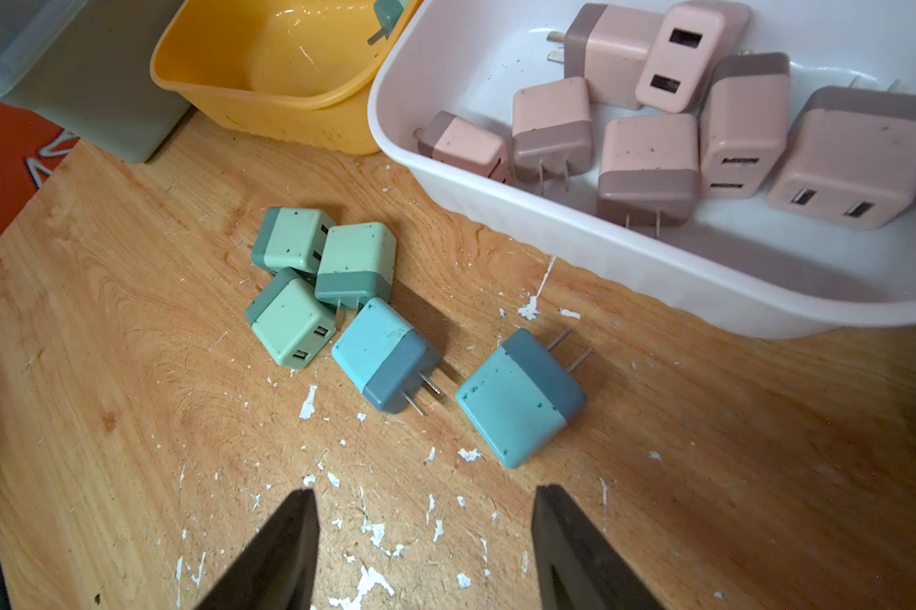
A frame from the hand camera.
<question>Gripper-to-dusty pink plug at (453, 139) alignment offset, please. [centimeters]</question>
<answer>right 1.4 / up 6.3</answer>
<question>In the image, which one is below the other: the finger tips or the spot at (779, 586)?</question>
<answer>the spot at (779, 586)</answer>
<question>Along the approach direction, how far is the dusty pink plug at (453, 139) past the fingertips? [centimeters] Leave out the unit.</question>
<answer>15.7</answer>
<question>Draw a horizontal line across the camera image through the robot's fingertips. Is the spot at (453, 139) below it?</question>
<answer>no</answer>
